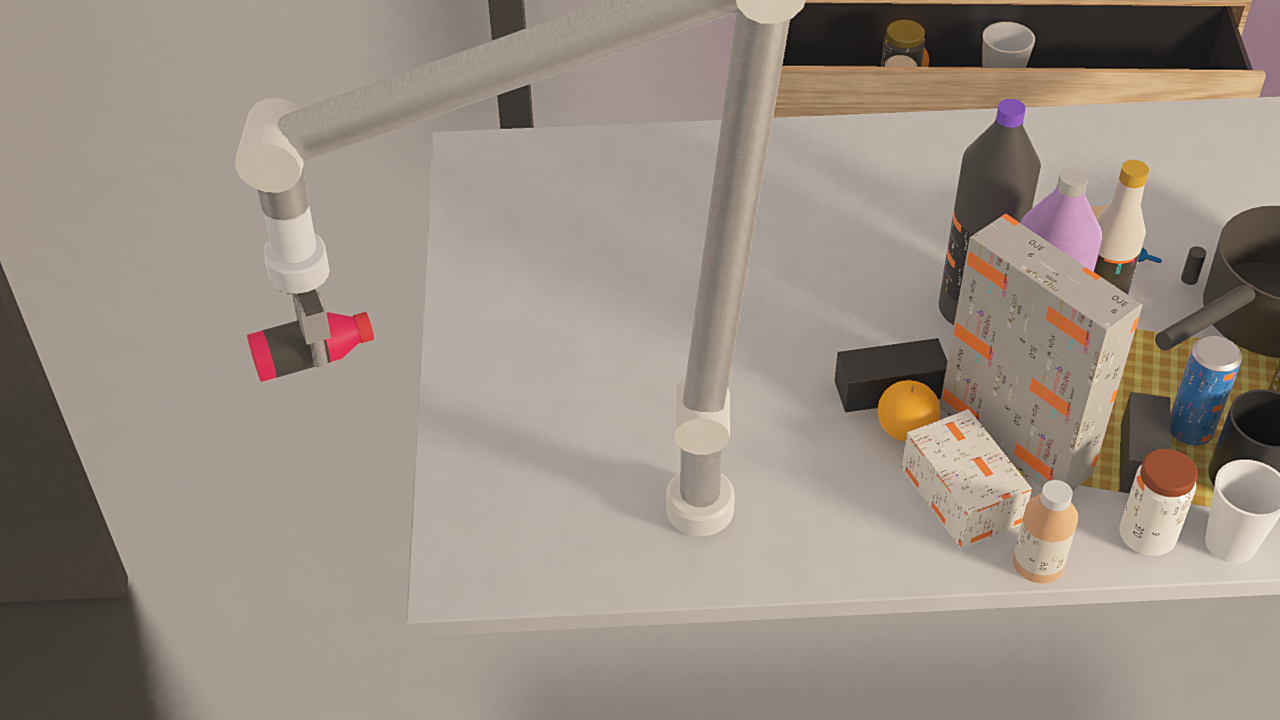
| camera-nearest of the jar @ <1158, 502> and the cylinder @ <1193, 265> | jar |
| the surface at <553, 426> z distance from camera (cm) | 195 |
| distance between the cup @ <1246, 495> and the box @ <886, 370> (cm) | 41 |
| Euclidean distance the jar @ <1158, 502> to the surface at <553, 426> (cm) | 68 |
| d(the cylinder @ <1193, 265>, the surface at <1267, 208>) (cm) | 11 |
